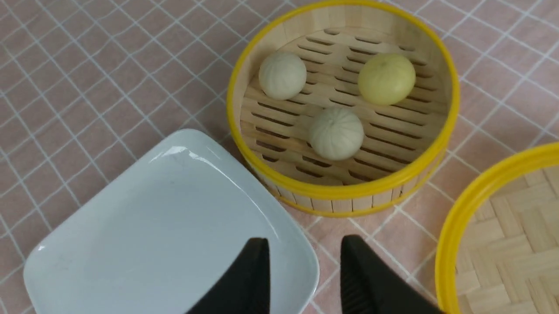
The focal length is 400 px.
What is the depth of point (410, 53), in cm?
42.4
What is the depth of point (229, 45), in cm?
51.8
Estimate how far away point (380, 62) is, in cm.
38.9
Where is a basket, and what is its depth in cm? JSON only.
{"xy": [336, 32], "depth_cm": 45.8}
